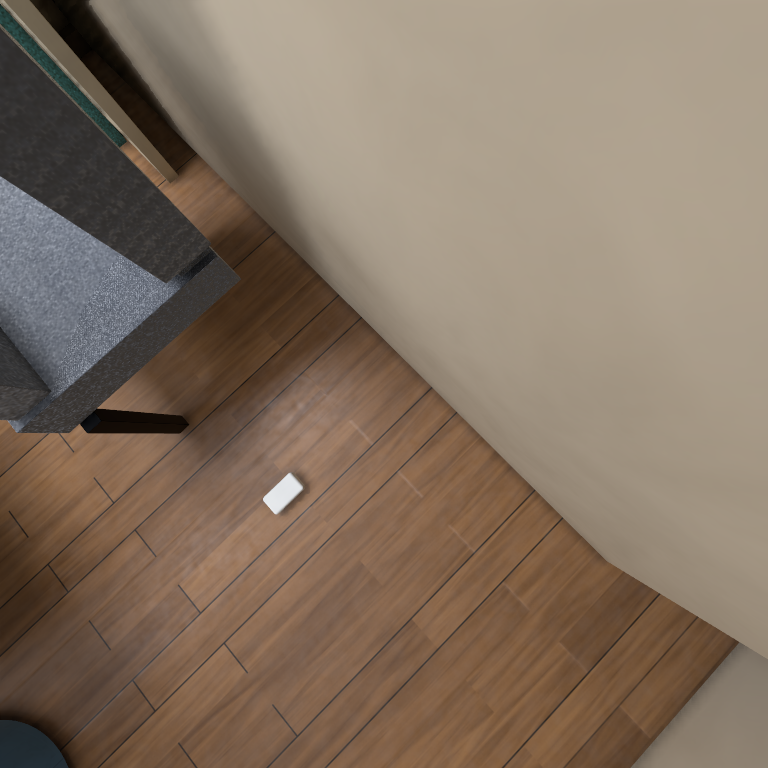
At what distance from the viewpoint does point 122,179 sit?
1.878 feet

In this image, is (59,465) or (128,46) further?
(59,465)

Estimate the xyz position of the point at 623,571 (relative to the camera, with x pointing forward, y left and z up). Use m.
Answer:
(1.193, -0.826, -0.647)

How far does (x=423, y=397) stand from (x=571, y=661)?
3.323ft

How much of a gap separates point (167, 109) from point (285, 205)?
786 mm

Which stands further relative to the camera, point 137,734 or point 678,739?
point 137,734

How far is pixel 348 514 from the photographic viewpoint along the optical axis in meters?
1.26

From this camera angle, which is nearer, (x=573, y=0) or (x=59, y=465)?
(x=573, y=0)

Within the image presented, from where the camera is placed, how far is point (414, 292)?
677mm

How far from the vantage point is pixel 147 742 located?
1.18m

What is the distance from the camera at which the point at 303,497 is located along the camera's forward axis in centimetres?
127.2

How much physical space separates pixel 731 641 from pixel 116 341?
2058 millimetres

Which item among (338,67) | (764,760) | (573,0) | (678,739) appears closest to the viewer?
(573,0)

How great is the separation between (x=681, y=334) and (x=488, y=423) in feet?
2.54

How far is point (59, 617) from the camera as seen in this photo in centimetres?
124.6

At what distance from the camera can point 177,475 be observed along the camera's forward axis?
1302 mm

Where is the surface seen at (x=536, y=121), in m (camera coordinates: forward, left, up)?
(0.235, -0.104, 0.179)

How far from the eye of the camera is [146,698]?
119.6 centimetres

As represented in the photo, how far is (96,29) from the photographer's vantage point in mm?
1179

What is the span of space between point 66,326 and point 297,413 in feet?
2.29

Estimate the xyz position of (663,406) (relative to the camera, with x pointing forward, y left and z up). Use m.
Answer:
(0.354, -0.286, -0.023)

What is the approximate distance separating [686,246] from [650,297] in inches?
2.16

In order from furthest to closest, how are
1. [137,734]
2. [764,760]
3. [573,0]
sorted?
[137,734]
[764,760]
[573,0]
